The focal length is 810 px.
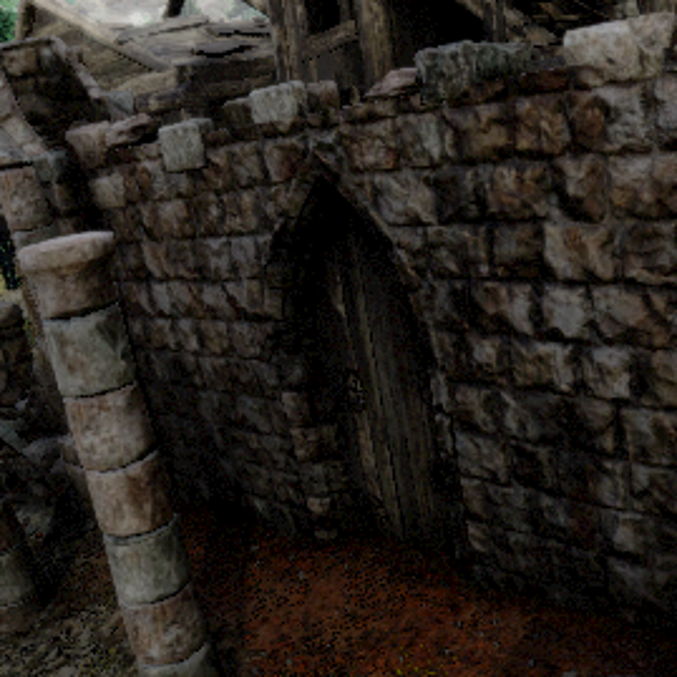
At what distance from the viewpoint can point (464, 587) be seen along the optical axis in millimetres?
6835

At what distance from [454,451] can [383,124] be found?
264cm

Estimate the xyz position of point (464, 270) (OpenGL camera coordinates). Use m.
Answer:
(0.97, 0.48, -6.14)

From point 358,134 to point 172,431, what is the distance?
16.2 feet

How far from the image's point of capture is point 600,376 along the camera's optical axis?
5545 mm

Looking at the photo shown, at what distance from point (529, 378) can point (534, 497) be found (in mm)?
988

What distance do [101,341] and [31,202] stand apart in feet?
16.2

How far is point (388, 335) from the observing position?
23.9 ft

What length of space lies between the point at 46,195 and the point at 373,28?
6.48 metres

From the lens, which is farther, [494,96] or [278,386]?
[278,386]

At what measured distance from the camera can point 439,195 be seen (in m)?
6.14

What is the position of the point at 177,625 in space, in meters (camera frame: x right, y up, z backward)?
(-1.14, -2.08, -5.63)

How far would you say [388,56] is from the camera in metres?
13.7

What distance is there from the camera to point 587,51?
5.10 metres

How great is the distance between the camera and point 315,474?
8.17 m

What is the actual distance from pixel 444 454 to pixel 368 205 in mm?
2154

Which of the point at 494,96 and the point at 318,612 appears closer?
the point at 494,96

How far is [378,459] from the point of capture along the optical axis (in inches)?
308

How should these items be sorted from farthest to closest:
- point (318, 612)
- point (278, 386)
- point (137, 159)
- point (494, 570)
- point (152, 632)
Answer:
point (137, 159)
point (278, 386)
point (318, 612)
point (494, 570)
point (152, 632)

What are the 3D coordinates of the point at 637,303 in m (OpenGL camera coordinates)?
(1.97, 0.20, -5.23)

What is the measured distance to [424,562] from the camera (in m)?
7.46

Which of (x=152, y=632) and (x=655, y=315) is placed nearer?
(x=655, y=315)

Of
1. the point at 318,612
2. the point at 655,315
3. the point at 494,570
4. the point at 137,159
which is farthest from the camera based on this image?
the point at 137,159
